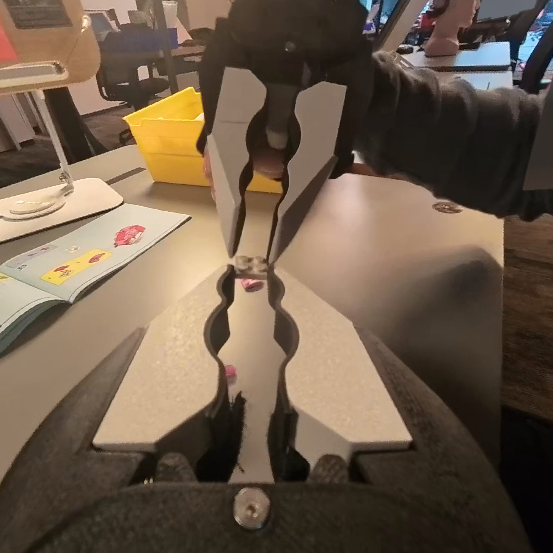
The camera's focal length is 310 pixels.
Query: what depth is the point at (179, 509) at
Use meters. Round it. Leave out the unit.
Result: 0.05
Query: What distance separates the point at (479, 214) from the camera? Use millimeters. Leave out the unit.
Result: 417
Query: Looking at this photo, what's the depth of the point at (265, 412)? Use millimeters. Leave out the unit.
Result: 195
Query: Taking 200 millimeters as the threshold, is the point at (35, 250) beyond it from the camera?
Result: Yes.
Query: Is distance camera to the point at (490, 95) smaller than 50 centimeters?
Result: Yes.
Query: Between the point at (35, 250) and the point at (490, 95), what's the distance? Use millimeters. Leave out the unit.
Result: 481
